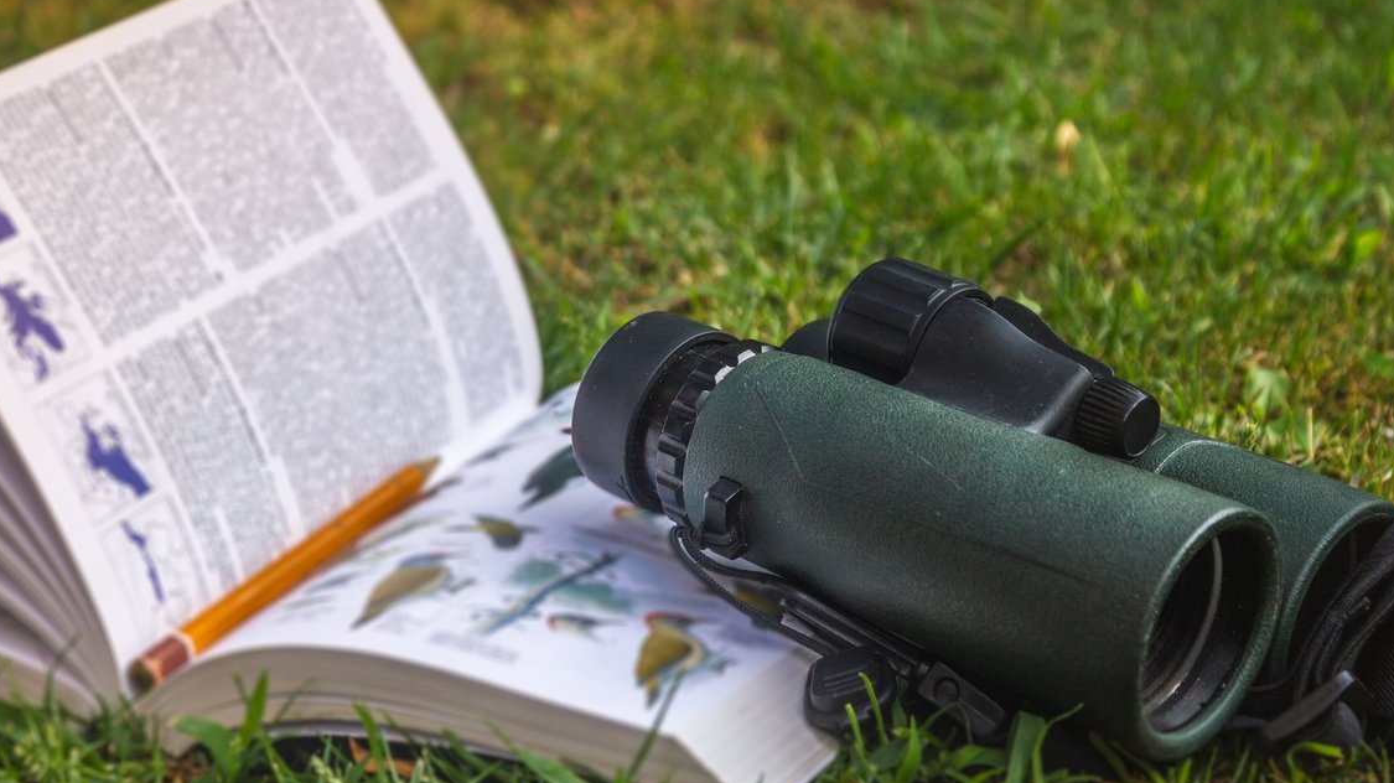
the binocular objective lens at [1200, 632] or the pencil at [278, 579] nearer to camera
Answer:
The binocular objective lens.
How far is the black rubber eyecup at [628, 399] from where the picture was taken?
Answer:
19.1 in.
Which is closer to where the photo was taken from, the surface at [1170, 228] or the surface at [673, 626]?
Answer:
The surface at [673, 626].
Range to the binoculars at [979, 501]?
Answer:
17.3 in.
which is nearer, the surface at [1299, 264] or the surface at [1022, 517]
Answer:
The surface at [1022, 517].
Measure the pencil at [278, 579] to the black rubber eyecup at [628, 399], straight line.
Answer:
3.9 in.
Checking: how far is the binoculars at [979, 501] from the binocular objective lens at [1200, 632]?
Answer:
2.0 in.
